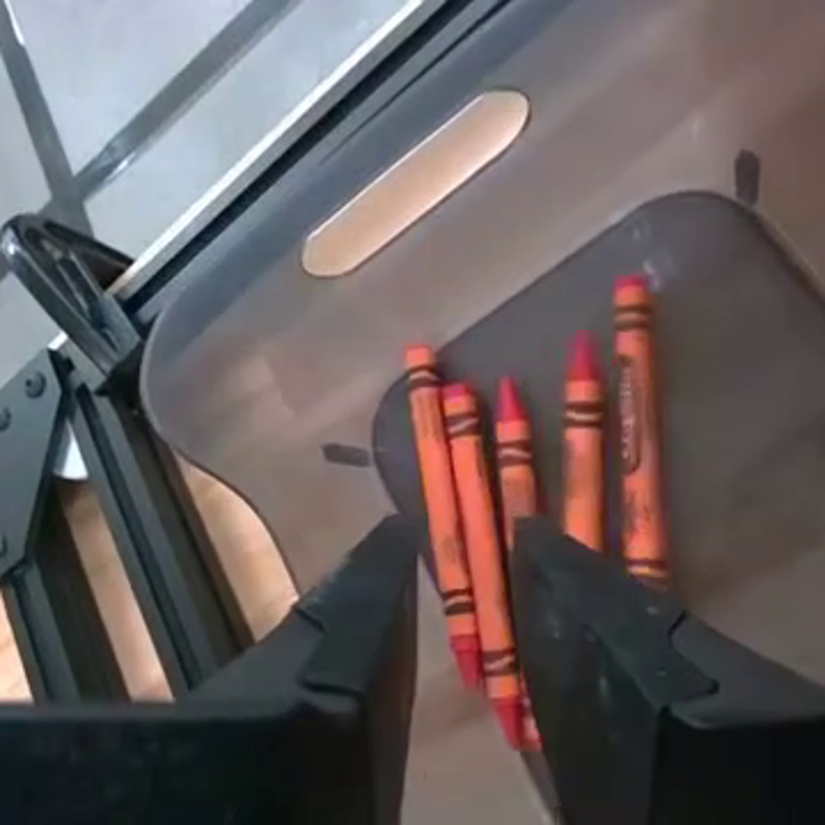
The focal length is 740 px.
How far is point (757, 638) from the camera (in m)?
0.169
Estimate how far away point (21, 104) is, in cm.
166.5
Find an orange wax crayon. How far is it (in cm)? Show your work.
Pixel: (425, 386)
Edges: (416, 346), (470, 685)
Span in pixels = √((470 − 416)² + (685 − 346)²) = 343 px
Real span ≈ 9.3 cm
Distance = focal length × real span / span in pixels = 740 × 9.3 / 343 = 20.1 cm
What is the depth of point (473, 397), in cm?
20.4
